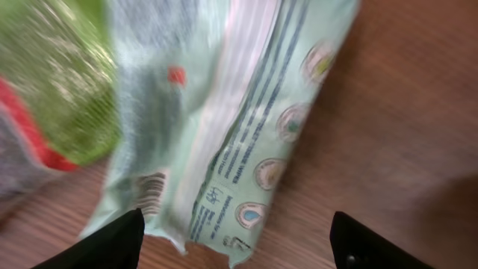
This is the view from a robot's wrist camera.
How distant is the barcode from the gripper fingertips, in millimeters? 43 mm
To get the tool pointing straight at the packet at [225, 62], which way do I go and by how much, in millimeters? 4 mm left; 58 mm up
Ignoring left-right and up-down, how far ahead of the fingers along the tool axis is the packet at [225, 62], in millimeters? 22 mm
